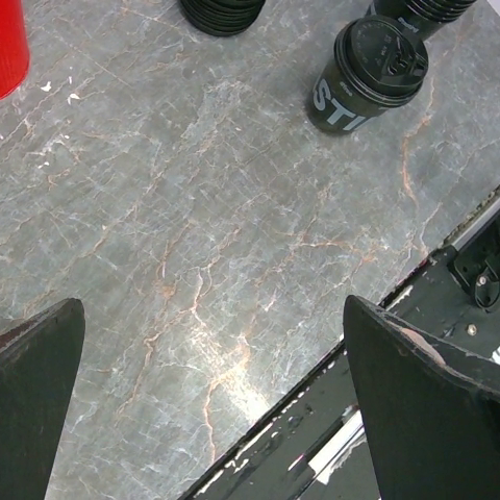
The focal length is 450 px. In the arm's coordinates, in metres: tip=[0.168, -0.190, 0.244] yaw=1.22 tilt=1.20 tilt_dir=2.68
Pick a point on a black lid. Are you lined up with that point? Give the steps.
Black lid: pixel (386, 52)
Spot straight below the gripper: (135, 358)
Gap right in the picture ≈ 0.198 m
Gap up in the picture ≈ 0.260 m
Picture right, in the arm's axes = (cos(yaw), sin(yaw)) = (cos(1.22), sin(1.22)) = (0.344, 0.939)
Picture up, in the arm's axes = (-sin(yaw), cos(yaw)) = (-0.939, 0.344)
Move = gap right × picture right + gap up × picture up = 0.198 × (0.344, 0.939) + 0.260 × (-0.939, 0.344) = (-0.176, 0.275) m
New position = tip + move = (0.168, -0.190) + (-0.176, 0.275) = (-0.008, 0.085) m
Distance to move = √((-0.176)² + 0.275²) = 0.326 m
Lined up (within 0.02 m)? 0.326 ≥ 0.02, so no
